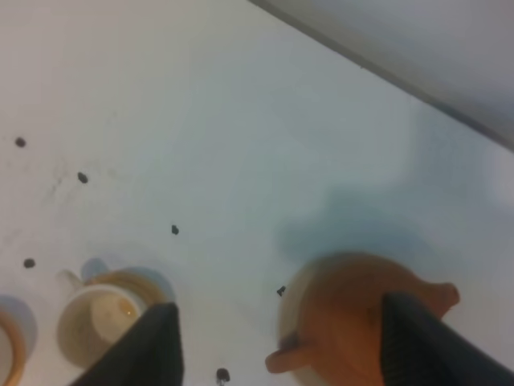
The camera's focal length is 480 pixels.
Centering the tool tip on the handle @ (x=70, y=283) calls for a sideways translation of 13.5 cm to the left.
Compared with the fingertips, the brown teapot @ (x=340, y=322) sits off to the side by 5.2 cm to the right.
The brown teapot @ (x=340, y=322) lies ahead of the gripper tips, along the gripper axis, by 16.5 cm.
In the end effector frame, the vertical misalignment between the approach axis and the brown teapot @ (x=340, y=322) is 12.4 cm down.
